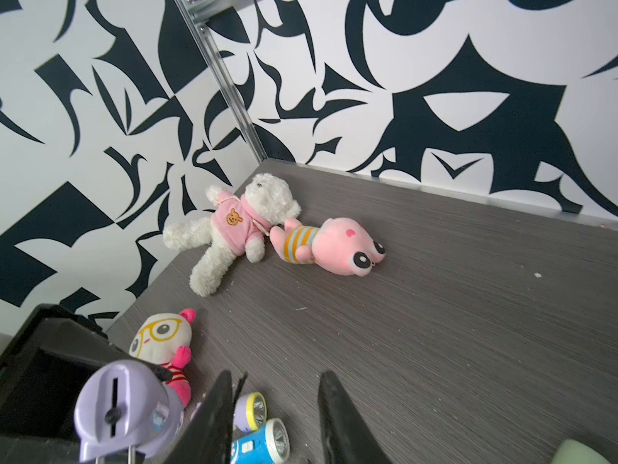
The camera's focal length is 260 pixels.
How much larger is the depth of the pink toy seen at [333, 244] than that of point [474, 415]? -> 112 millimeters
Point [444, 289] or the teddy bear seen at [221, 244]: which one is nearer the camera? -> Point [444, 289]
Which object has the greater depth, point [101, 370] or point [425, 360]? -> Point [425, 360]
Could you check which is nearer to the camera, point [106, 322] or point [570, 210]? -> Point [570, 210]
